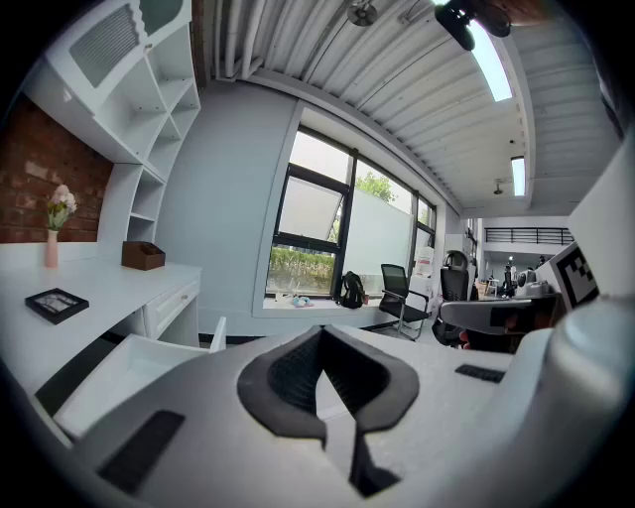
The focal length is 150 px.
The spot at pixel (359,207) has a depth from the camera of 2076 millimeters.
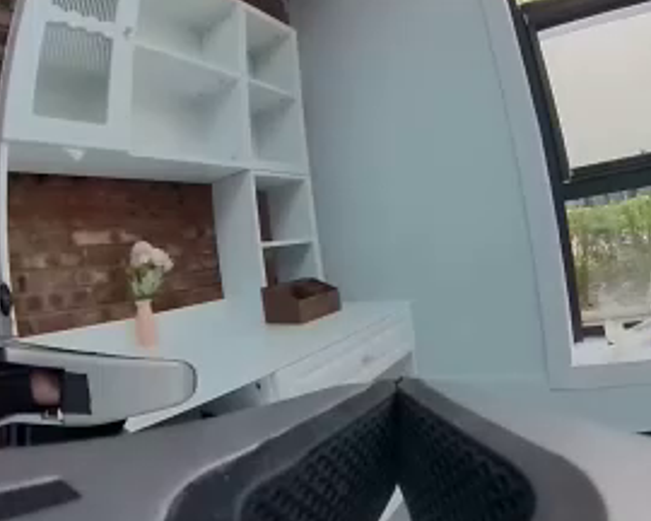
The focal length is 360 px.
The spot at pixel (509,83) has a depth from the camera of 1163 millimeters.
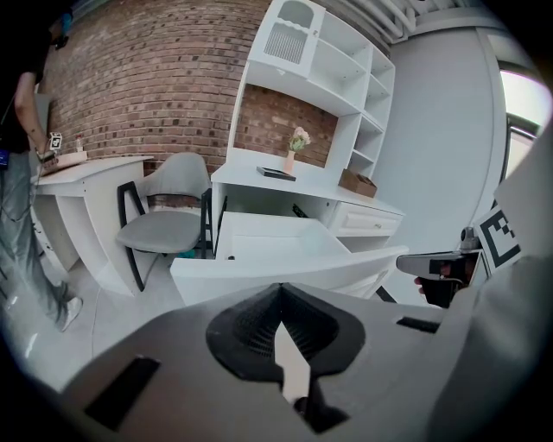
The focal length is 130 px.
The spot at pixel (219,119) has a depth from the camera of 693 millimeters.
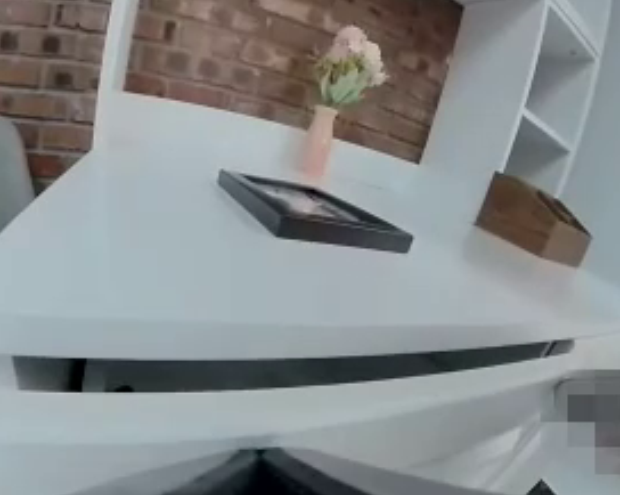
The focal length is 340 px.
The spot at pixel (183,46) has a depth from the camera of 616 millimeters.
